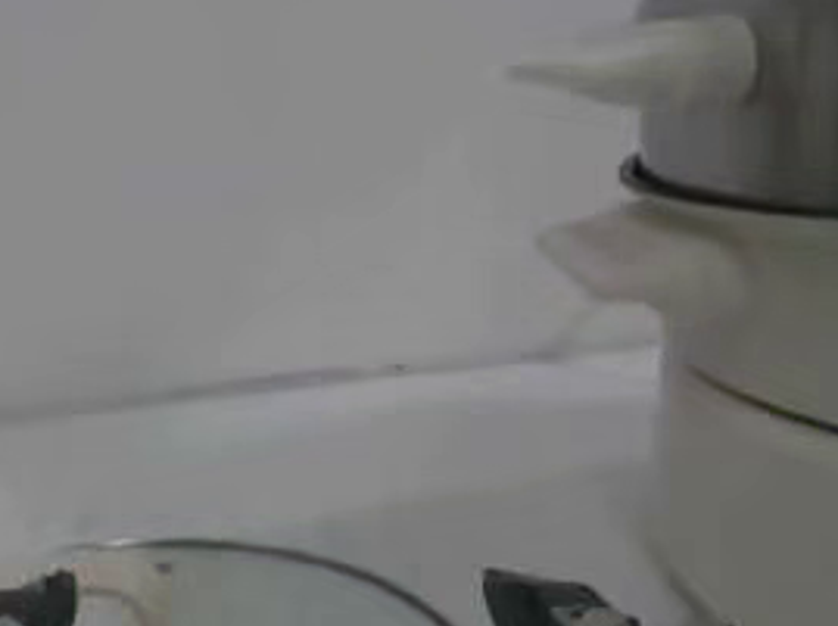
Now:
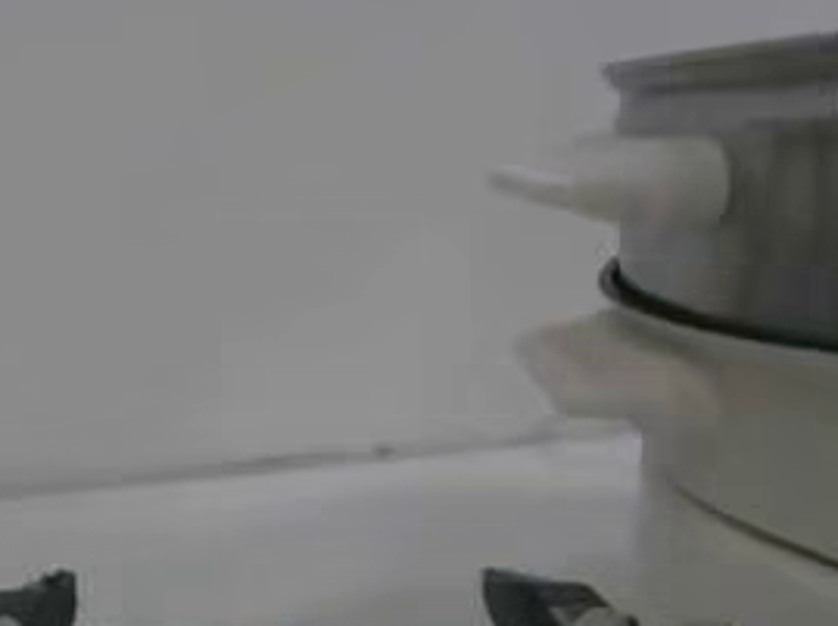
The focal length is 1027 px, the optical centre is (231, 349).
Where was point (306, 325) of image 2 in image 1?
[319, 244]
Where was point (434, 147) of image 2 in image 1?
[446, 62]
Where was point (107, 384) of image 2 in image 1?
[121, 306]
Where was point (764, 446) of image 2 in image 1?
[786, 323]
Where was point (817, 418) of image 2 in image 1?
out of view
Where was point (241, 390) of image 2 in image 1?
[254, 310]
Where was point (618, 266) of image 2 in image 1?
[639, 159]
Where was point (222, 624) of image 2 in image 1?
[243, 530]
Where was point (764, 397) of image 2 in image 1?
[786, 273]
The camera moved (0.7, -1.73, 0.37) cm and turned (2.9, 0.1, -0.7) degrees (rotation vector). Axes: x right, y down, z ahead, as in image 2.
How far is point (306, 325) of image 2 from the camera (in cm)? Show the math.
In image 1: (319, 244)
Lens distortion: small
Corrected for the turn = (319, 244) rotated by (-2.9, -0.1, 0.7) degrees = (318, 297)
Shift in y = 297 - 325 = -28 px
Pixels from centre = 297 - 349 = -52 px
Depth = (focal length * move down - pixels from centre * move ahead) / shift = (1027 * (-1.73) - (-52) * 0.37) / (-28) = (-1776.71 - (-19.24)) / (-28) = -1757.47 / (-28) = 62.8 cm
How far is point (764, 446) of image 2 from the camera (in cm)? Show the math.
In image 1: (786, 323)
Lens distortion: small
Corrected for the turn = (786, 323) rotated by (-2.9, -0.1, 0.7) degrees = (784, 382)
Shift in y = 382 - 446 = -64 px
Pixels from centre = 382 - 349 = 33 px
Depth = (focal length * move down - pixels from centre * move ahead) / shift = (1027 * (-1.73) - 33 * 0.37) / (-64) = (-1776.71 - 12.21) / (-64) = -1788.92 / (-64) = 28.0 cm
